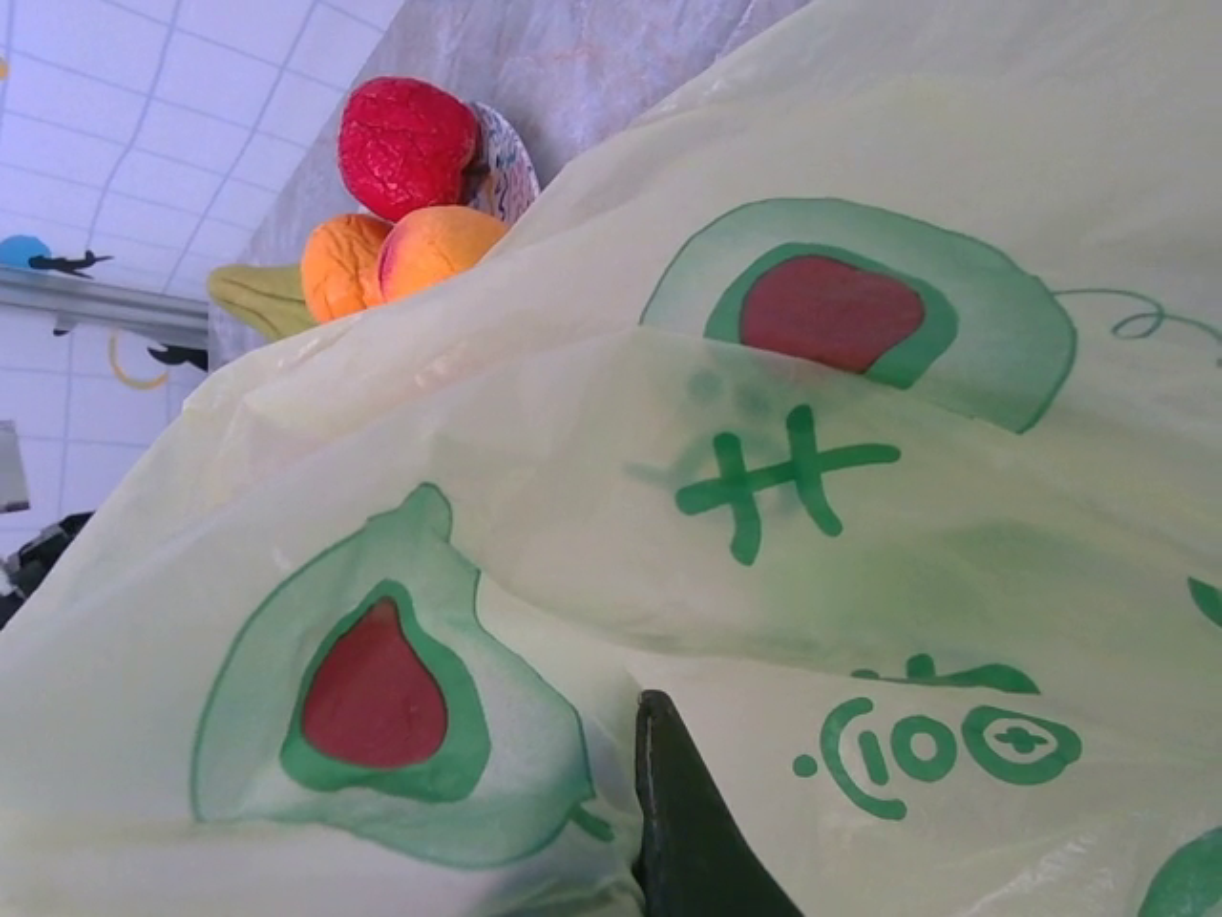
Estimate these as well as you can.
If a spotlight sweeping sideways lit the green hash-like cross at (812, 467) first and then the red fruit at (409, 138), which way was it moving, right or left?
left

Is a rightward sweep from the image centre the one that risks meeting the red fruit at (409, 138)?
no

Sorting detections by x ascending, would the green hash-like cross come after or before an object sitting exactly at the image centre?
after

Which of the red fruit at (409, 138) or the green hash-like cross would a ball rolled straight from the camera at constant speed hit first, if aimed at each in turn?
the green hash-like cross

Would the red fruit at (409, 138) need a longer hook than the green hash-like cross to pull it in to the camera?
yes

